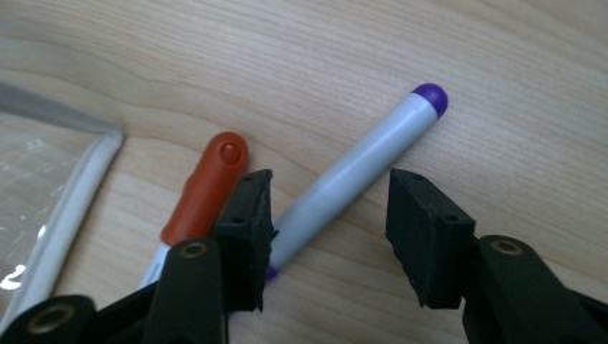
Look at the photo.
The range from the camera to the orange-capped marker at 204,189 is 114 mm.
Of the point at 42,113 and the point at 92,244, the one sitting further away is the point at 92,244.
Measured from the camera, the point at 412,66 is 130 mm away.
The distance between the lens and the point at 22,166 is 137 mm.
